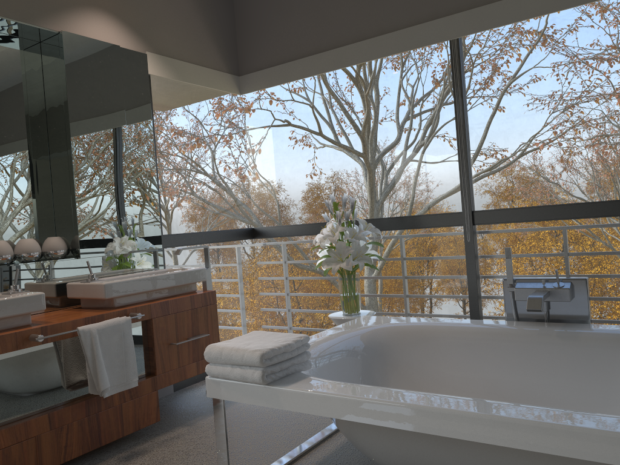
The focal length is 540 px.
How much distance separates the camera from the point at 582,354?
239cm

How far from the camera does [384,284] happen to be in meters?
58.7

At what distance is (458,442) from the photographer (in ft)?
5.97

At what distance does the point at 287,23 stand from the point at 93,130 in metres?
1.75

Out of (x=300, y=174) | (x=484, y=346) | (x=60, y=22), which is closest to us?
(x=484, y=346)

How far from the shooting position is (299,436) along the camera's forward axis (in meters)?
2.74

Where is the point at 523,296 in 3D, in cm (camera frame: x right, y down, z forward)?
(107, 35, 270)

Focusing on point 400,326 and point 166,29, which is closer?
point 400,326

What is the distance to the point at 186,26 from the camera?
3974 millimetres

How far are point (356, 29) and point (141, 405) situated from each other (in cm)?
282

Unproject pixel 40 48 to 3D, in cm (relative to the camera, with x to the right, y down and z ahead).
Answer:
(-163, -108, 325)

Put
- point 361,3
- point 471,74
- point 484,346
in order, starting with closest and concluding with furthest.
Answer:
point 484,346 → point 361,3 → point 471,74

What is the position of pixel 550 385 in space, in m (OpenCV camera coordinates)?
(1.09, 0.72, 2.42)

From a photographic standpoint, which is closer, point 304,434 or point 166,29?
point 304,434

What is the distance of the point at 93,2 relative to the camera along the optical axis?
131 inches

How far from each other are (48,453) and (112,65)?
2.25 meters

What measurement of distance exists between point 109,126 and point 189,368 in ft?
5.14

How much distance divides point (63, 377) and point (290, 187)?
14.7 ft

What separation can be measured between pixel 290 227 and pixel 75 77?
6.12ft

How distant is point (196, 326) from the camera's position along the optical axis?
10.6 ft

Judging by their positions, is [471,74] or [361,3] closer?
[361,3]

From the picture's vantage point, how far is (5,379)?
236 cm

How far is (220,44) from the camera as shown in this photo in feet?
14.0
